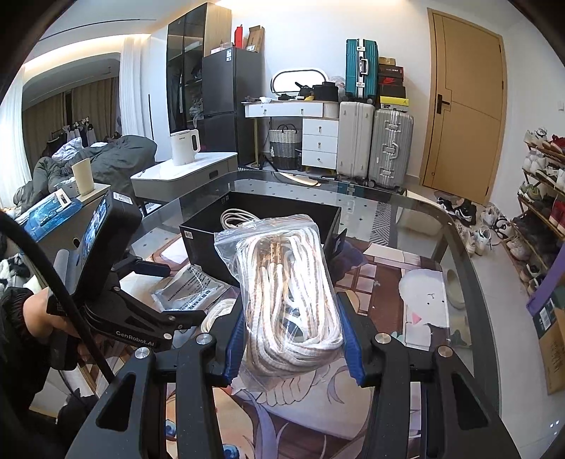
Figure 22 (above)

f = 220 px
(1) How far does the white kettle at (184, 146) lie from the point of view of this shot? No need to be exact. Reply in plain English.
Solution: Around 115 cm.
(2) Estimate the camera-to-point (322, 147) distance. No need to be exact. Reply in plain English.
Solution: Roughly 186 cm.
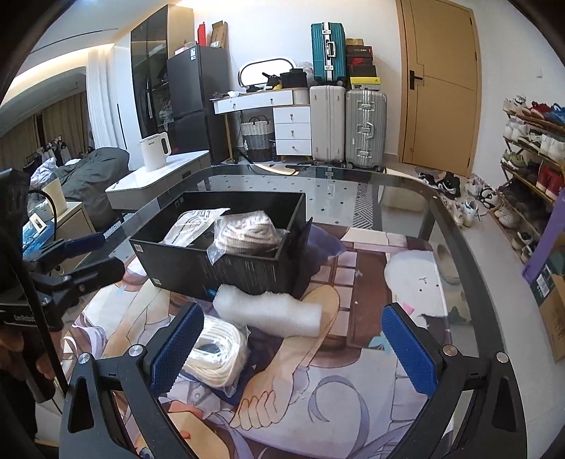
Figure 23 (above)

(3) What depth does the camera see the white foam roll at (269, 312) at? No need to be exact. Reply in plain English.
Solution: Its depth is about 17 cm.
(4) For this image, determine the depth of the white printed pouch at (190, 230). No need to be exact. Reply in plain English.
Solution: The camera is 23 cm from the white printed pouch at (190, 230).
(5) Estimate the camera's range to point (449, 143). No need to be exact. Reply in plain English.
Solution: I'd say 168 cm.
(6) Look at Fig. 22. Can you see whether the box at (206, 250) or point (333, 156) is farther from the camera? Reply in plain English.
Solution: Point (333, 156), I'd say.
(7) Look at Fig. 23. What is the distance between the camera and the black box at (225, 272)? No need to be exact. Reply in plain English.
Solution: About 18 cm.
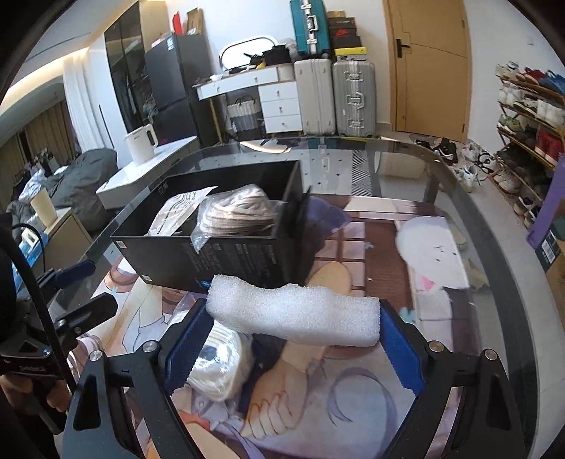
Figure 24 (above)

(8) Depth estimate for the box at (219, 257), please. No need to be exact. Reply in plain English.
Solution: Somewhere near 15 cm.
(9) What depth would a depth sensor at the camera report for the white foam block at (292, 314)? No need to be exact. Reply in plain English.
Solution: Around 10 cm.
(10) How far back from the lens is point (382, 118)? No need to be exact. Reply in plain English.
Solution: It's roughly 185 cm from the lens.
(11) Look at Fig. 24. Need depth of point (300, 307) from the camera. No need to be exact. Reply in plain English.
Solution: About 10 cm from the camera.
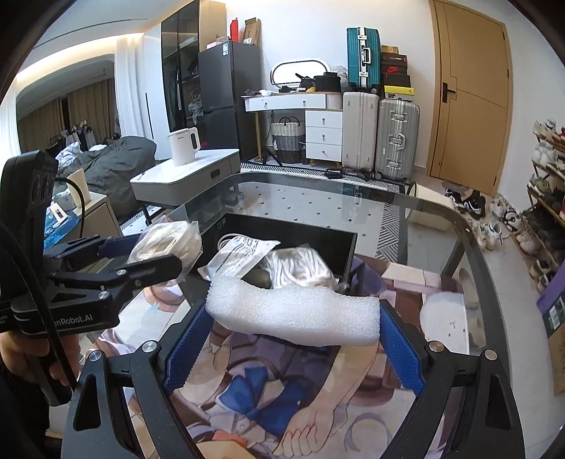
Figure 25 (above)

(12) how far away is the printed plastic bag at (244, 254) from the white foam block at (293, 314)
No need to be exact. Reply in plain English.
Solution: Roughly 15 cm.
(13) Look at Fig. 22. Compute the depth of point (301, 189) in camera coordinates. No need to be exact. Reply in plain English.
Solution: That's 58 cm.
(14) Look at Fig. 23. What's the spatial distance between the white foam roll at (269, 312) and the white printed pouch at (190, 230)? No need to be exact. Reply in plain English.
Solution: Roughly 13 cm.
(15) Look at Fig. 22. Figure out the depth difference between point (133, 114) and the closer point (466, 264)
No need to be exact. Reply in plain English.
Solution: Looks like 192 cm.
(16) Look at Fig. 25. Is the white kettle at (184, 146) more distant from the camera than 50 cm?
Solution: yep
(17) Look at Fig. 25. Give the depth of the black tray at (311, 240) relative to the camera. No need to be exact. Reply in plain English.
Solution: About 26 cm from the camera.
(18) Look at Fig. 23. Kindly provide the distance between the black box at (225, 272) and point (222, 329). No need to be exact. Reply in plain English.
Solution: Around 5 cm.
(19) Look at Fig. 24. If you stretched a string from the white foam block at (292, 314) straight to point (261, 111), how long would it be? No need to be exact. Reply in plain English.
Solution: About 212 cm apart.
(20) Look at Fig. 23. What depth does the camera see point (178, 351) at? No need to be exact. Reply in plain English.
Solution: That's 8 cm.
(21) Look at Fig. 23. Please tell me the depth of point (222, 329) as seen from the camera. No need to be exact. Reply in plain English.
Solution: It's about 17 cm away.
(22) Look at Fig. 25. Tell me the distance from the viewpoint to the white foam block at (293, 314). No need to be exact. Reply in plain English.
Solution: 10 cm or so.
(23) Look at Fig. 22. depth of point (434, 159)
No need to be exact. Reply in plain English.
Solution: It's about 182 cm away.
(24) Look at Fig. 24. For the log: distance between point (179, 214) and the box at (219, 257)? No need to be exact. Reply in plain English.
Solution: Somewhere around 8 cm.
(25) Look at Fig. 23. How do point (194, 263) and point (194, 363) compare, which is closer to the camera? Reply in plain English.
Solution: Point (194, 363), it seems.
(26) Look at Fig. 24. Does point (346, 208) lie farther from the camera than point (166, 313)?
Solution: yep
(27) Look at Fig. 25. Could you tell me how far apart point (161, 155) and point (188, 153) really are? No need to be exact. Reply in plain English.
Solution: That's roughly 223 cm.
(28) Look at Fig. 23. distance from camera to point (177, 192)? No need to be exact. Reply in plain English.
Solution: About 52 cm from the camera.
